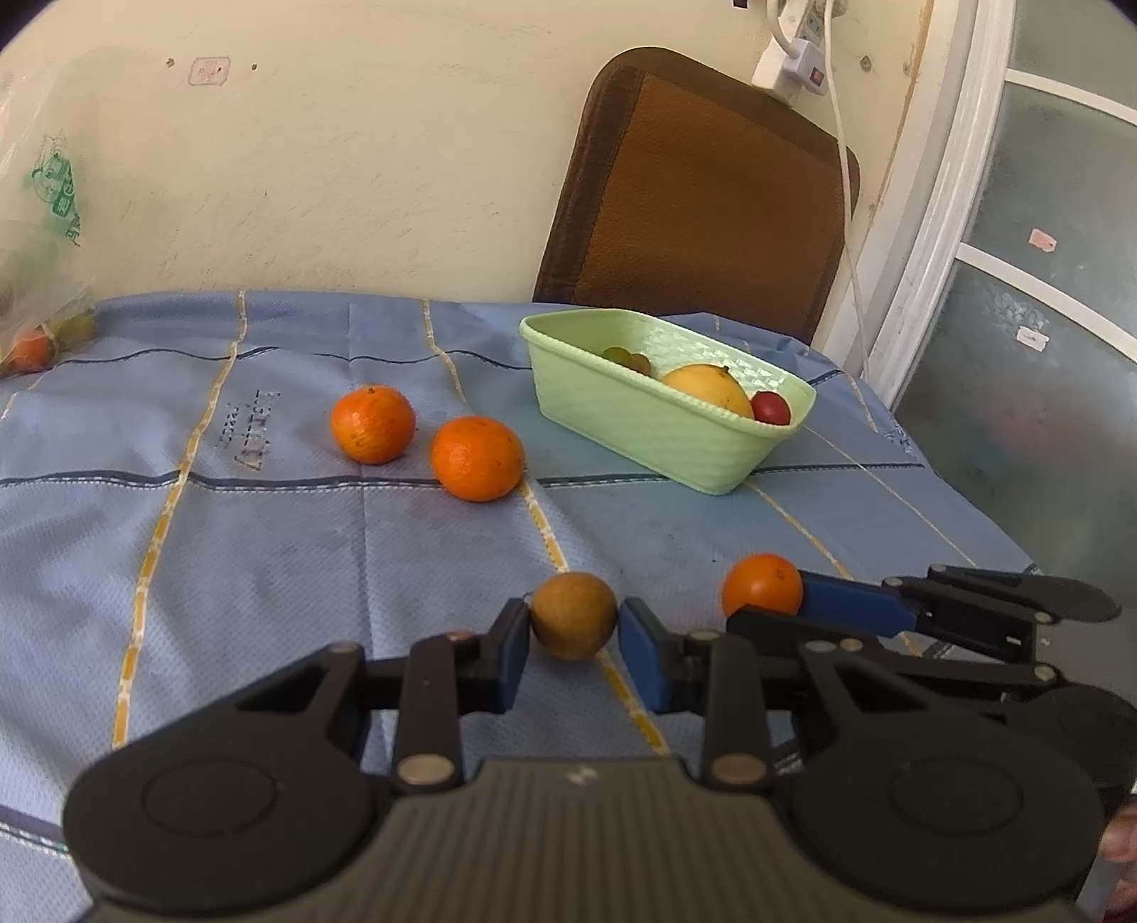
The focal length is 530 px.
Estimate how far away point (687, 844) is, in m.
0.05
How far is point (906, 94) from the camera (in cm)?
46.5
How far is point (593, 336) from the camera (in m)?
0.39
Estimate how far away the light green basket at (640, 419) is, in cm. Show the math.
Real size ≈ 15.8 cm
Edge pixels: (519, 327), (776, 447)
Size in pixels = √((776 - 519)² + (447 - 327)²) = 284 px
Depth = focal length · real size / size in pixels = 530 · 15.8 / 284 = 29.5 cm
